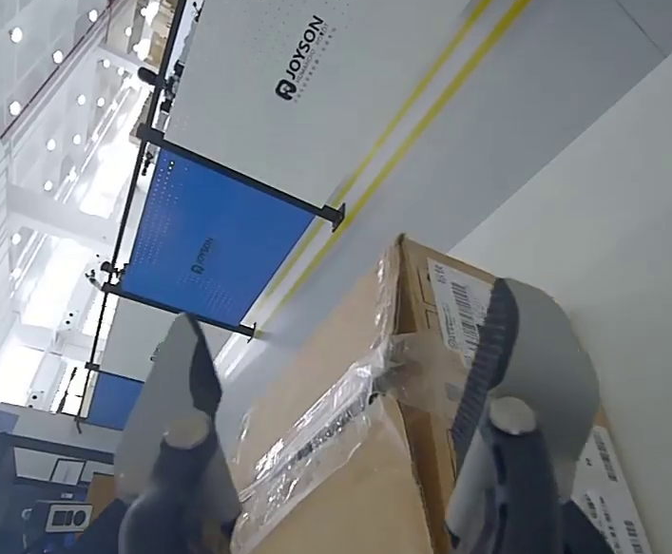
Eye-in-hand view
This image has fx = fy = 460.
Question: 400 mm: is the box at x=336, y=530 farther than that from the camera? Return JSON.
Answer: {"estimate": false}

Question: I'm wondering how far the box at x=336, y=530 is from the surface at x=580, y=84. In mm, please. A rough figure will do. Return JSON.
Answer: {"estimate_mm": 1420}

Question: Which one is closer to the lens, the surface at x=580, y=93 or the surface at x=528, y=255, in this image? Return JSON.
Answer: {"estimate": "surface at x=528, y=255"}

